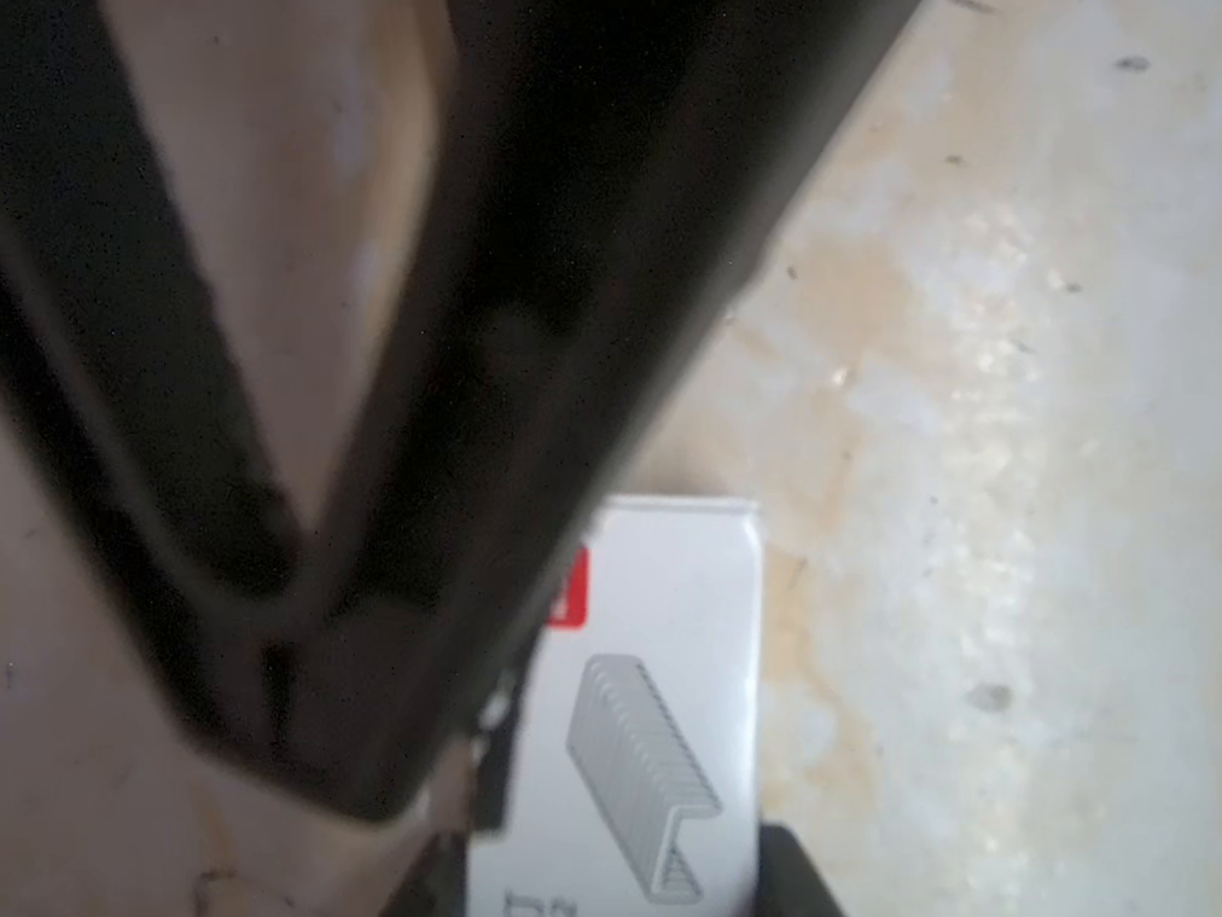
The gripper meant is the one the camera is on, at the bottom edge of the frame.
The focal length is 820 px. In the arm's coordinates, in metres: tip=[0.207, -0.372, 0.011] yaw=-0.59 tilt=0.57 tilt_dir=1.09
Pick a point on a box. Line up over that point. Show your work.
Box: at (634, 689)
Going straight down, the gripper lands at: (602, 887)
Error right in the picture ≈ 0.004 m
Error up in the picture ≈ 0.023 m
Picture right, in the arm's axes = (cos(yaw), sin(yaw)) = (cos(-0.59), sin(-0.59)) = (0.831, -0.556)
Picture up, in the arm's axes = (-sin(yaw), cos(yaw)) = (0.556, 0.831)
Move = error right × picture right + error up × picture up = 0.004 × (0.831, -0.556) + 0.023 × (0.556, 0.831) = (0.016, 0.017) m
New position = tip + move = (0.207, -0.372) + (0.016, 0.017) = (0.223, -0.355) m
Length of the move = √(0.016² + 0.017²) = 0.023 m
Lined up already (within 0.02 m)? 0.023 ≥ 0.02, so no
